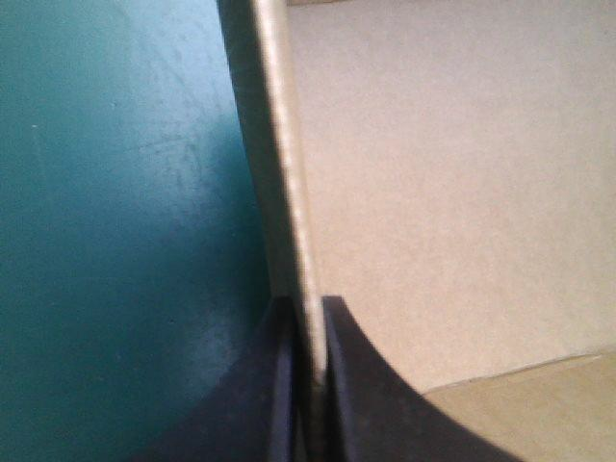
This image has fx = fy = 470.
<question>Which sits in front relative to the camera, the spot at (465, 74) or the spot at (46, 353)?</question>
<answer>The spot at (465, 74)</answer>
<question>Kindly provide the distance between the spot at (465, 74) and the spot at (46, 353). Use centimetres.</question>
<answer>23.9 cm</answer>
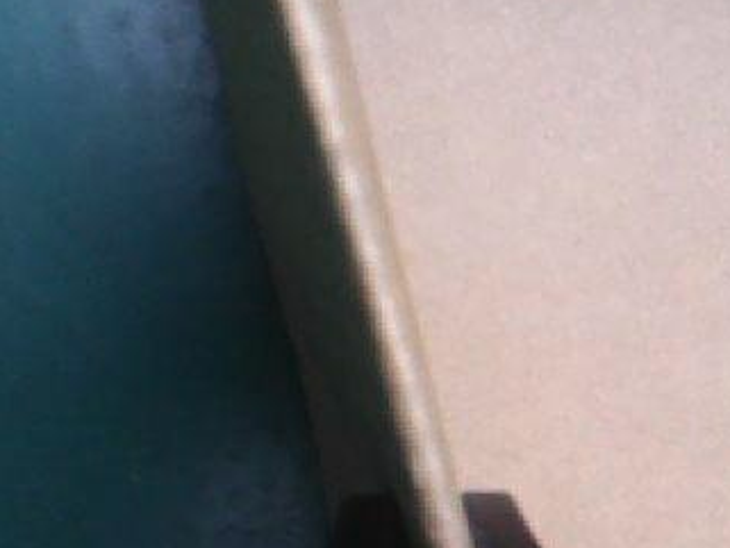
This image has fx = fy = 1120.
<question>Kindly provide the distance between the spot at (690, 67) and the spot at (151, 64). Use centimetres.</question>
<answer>8.6 cm</answer>
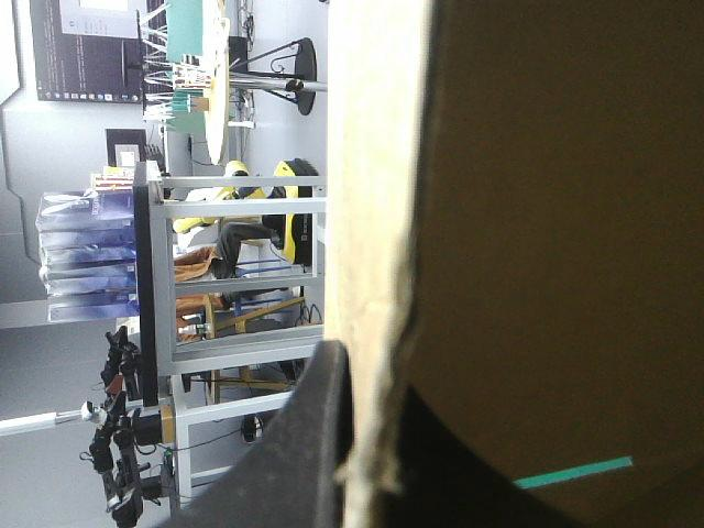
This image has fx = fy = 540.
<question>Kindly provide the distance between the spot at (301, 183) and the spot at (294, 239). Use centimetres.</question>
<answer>44.6 cm</answer>
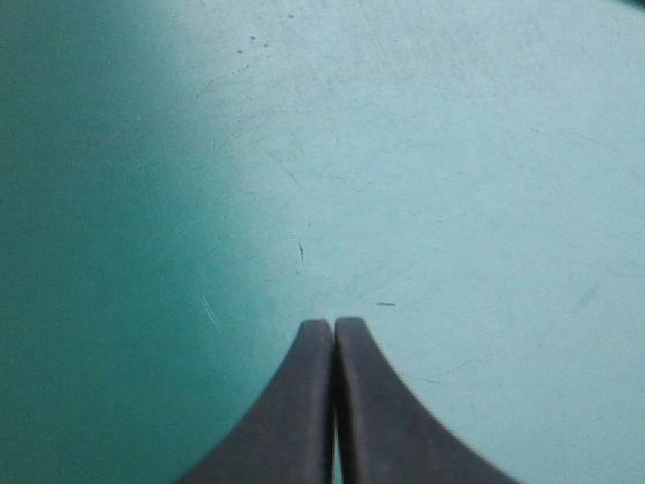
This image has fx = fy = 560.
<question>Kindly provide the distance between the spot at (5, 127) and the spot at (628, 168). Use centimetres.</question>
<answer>35.9 cm</answer>
